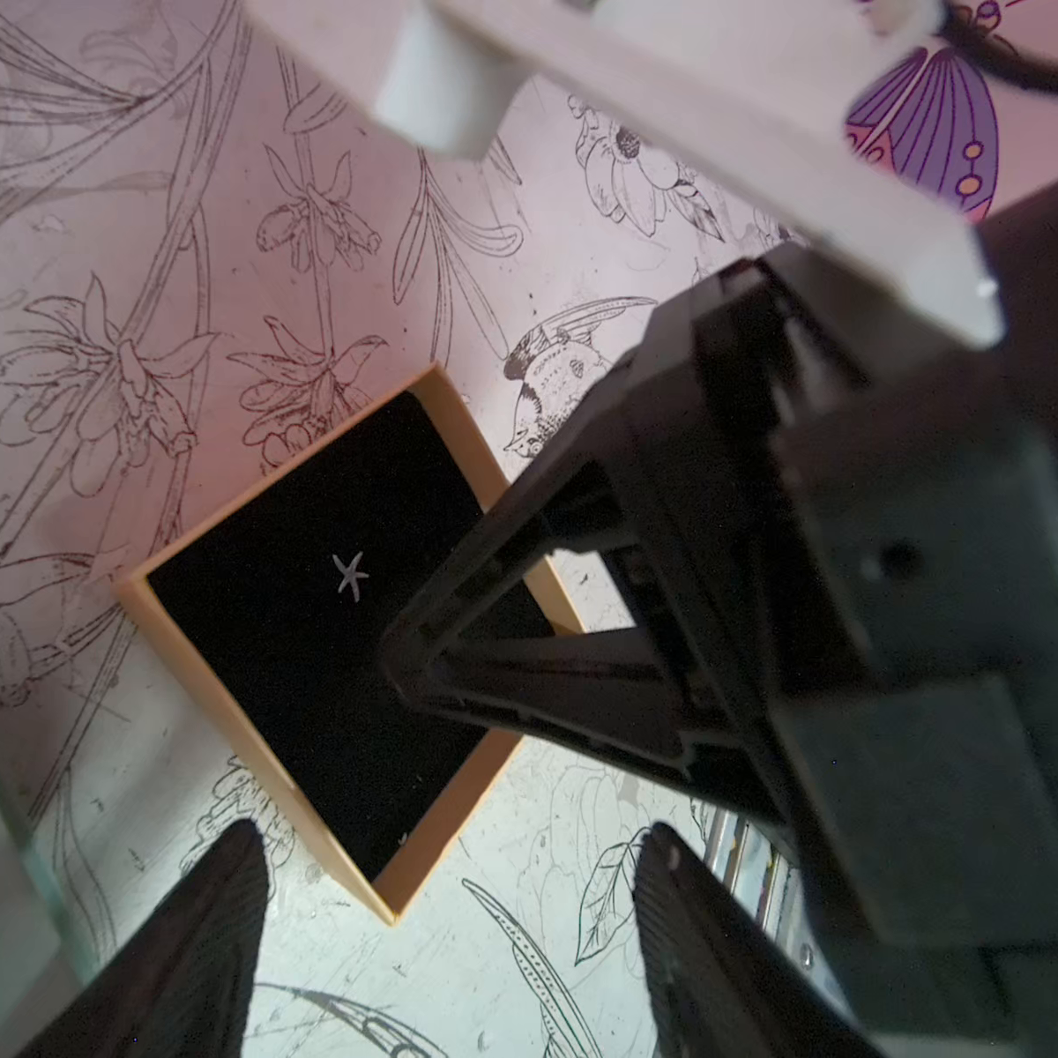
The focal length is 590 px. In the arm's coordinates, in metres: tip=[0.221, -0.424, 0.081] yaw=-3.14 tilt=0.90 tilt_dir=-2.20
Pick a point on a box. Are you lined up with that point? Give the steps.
Box: at (264, 607)
Spot straight below the gripper: (323, 799)
Error right in the image ≈ -0.018 m
Error up in the image ≈ 0.040 m
Image right, in the arm's axes = (cos(yaw), sin(yaw)) = (cos(-3.14), sin(-3.14)) = (-1.000, -0.002)
Image up, in the arm's axes = (-sin(yaw), cos(yaw)) = (0.002, -1.000)
Move = error right × image right + error up × image up = -0.018 × (-1.000, -0.002) + 0.040 × (0.002, -1.000) = (0.018, -0.040) m
New position = tip + move = (0.221, -0.424) + (0.018, -0.040) = (0.239, -0.464) m
Length of the move = √(0.018² + (-0.040)²) = 0.044 m
Lined up (within 0.02 m)? 0.044 ≥ 0.02, so no
